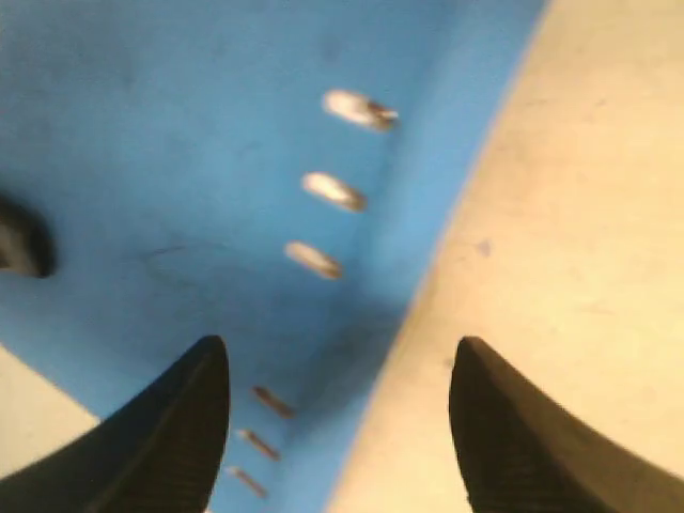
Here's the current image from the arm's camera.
Q1. How far into the scene is the spot at (x=280, y=106), counting from the camera?
A1. Roughly 6.3 inches

Q2. How far into the scene is the spot at (x=668, y=87), counting from the camera?
A2. Roughly 4.6 inches

Q3. How far into the scene is the spot at (x=495, y=483), counting from the camera?
A3. Roughly 3.2 inches

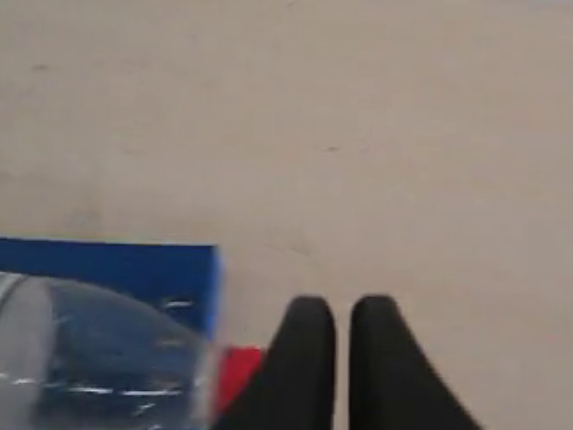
Q4. How far into the scene is the spot at (x=311, y=86), counting from the camera?
A4. Roughly 20.4 inches

Q5. How far into the scene is the spot at (x=529, y=364), counting from the camera?
A5. Roughly 16.4 inches

Q6. How far into the scene is the spot at (x=352, y=218), counting from the camera?
A6. Roughly 18.2 inches

